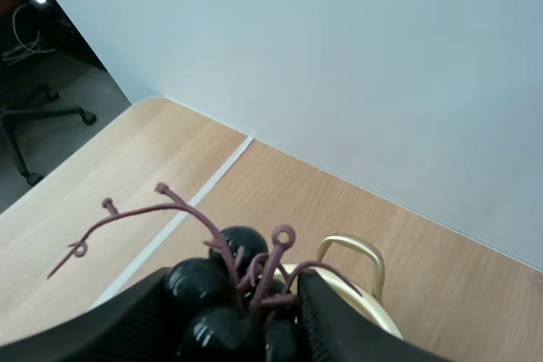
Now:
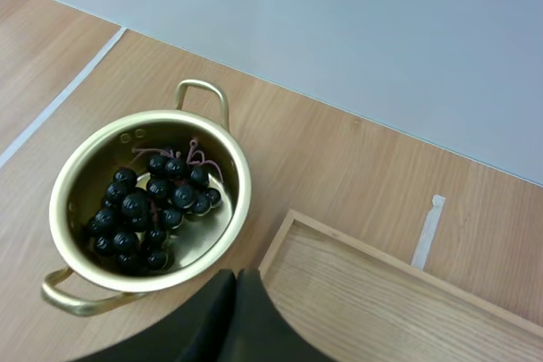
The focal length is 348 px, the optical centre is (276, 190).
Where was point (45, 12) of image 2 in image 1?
[177, 119]
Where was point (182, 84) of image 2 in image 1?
[327, 240]
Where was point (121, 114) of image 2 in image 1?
hidden
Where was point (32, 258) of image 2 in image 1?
out of view
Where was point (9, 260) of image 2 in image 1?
out of view
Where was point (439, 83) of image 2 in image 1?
out of view
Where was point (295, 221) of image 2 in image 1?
out of view
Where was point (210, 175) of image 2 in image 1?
hidden
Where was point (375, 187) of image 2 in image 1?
out of view
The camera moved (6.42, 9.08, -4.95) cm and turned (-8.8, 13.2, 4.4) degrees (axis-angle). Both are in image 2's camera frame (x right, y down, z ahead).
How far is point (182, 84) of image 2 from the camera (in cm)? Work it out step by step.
Same point in image 1: (327, 240)
Lens distortion: small
Without the rotation = (327, 240) rotated by (8.8, -13.2, -4.4) degrees = (248, 185)
Disparity in y = 185 - 84 = 101 px
Pixels from centre = 185 - 190 = -5 px
Depth = (focal length × move down - pixels from centre × move ahead) / disparity = (348 × 9.08 - (-5) × (-4.95)) / 101 = (3159.84 - 24.75) / 101 = 3135.09 / 101 = 31.0 cm
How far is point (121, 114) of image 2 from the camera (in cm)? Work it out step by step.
Same point in image 1: hidden, so can't triangulate
Estimated depth ≈ 40.4 cm
